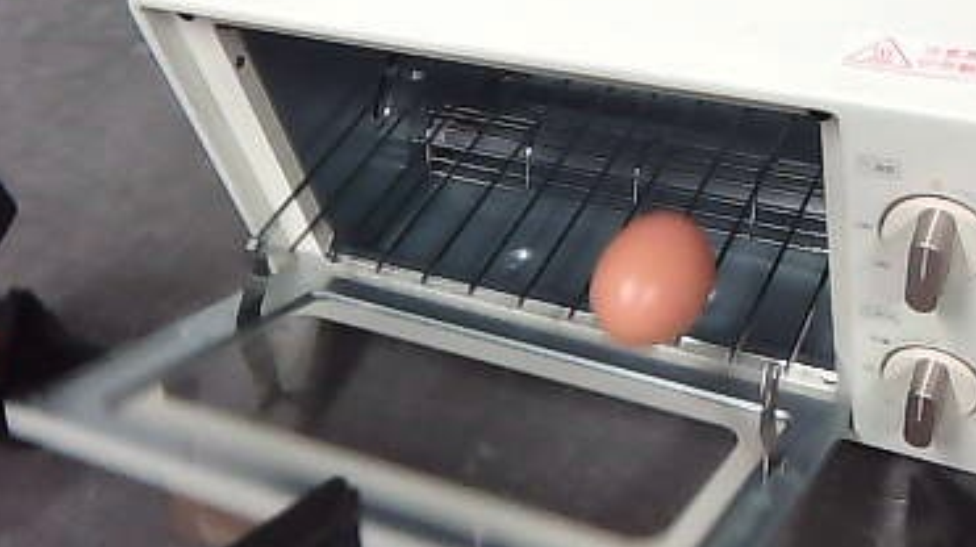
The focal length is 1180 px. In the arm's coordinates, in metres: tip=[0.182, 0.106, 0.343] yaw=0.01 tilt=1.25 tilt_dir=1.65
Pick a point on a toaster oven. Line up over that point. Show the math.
Toaster oven: at (519, 14)
Where the gripper would land: below the image
Error right in the image ≈ -0.061 m
Error up in the image ≈ 0.296 m
Image right, in the arm's axes = (cos(yaw), sin(yaw)) = (cos(0.01), sin(0.01)) = (1.000, 0.010)
Image up, in the arm's axes = (-sin(yaw), cos(yaw)) = (-0.010, 1.000)
Move = error right * image right + error up * image up = -0.061 * (1.000, 0.010) + 0.296 * (-0.010, 1.000) = (-0.064, 0.295) m
Target = tip + move = (0.182, 0.106) + (-0.064, 0.295) = (0.118, 0.401) m
Distance to move = sqrt((-0.064)^2 + 0.295^2) = 0.302 m
Lined up before moving (within 0.02 m)? 0.302 >= 0.02, so no
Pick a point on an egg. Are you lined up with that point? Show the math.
Egg: at (653, 277)
Where the gripper would land: below the image
Error right in the image ≈ -0.033 m
Error up in the image ≈ 0.269 m
Image right, in the arm's axes = (cos(yaw), sin(yaw)) = (cos(0.01), sin(0.01)) = (1.000, 0.010)
Image up, in the arm's axes = (-sin(yaw), cos(yaw)) = (-0.010, 1.000)
Move = error right * image right + error up * image up = -0.033 * (1.000, 0.010) + 0.269 * (-0.010, 1.000) = (-0.036, 0.269) m
Target = tip + move = (0.182, 0.106) + (-0.036, 0.269) = (0.146, 0.375) m
Distance to move = sqrt((-0.036)^2 + 0.269^2) = 0.271 m
Lined up (within 0.02 m)? 0.271 >= 0.02, so no
